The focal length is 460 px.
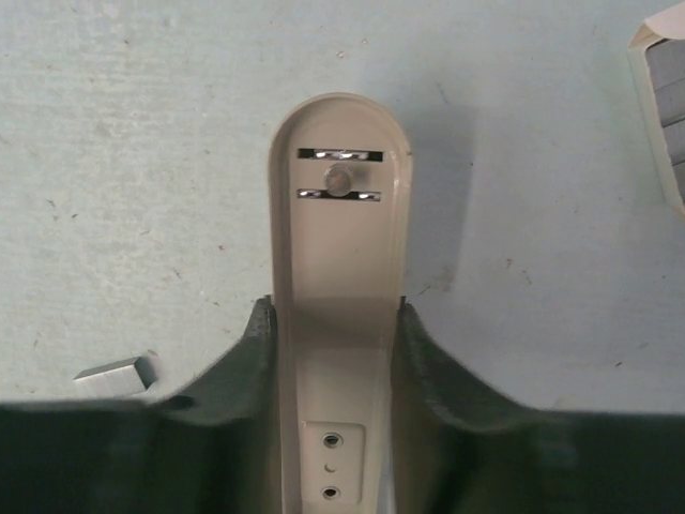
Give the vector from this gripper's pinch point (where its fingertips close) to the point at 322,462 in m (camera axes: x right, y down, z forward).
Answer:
(-0.007, 0.051, 0.004)

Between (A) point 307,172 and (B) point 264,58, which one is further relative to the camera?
(B) point 264,58

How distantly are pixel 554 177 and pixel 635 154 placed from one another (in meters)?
0.026

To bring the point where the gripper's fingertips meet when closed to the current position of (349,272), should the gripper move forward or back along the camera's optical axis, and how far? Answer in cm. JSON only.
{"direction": "back", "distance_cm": 2.3}

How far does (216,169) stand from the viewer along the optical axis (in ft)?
0.514

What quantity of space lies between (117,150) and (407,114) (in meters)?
0.098

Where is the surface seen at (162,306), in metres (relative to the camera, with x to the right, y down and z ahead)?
(-0.068, 0.019, 0.174)

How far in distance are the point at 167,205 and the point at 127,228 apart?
0.058ft

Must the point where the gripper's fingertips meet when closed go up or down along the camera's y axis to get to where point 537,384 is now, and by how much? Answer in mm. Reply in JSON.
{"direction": "down", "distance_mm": 32}

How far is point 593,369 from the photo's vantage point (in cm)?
17.3

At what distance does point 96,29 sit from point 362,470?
167 mm

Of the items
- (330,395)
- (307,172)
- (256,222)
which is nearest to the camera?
(307,172)

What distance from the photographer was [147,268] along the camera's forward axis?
0.169 meters

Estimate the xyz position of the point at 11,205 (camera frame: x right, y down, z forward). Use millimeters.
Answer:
(-118, -19, 164)

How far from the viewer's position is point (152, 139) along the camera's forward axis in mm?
155

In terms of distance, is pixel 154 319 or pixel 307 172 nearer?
pixel 307 172

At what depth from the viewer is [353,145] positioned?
0.373 ft

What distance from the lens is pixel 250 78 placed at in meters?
0.147

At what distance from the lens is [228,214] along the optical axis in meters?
0.162

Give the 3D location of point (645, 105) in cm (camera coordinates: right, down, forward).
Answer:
(9.4, -4.7, 14.1)

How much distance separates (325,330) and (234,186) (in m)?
0.060

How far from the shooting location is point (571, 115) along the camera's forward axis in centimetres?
14.6

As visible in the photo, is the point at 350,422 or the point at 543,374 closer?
the point at 350,422

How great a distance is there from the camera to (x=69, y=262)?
17.0 cm

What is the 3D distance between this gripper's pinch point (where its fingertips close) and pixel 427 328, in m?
0.039

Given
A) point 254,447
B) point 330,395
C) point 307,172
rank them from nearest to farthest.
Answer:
point 254,447
point 307,172
point 330,395

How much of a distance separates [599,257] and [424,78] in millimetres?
87
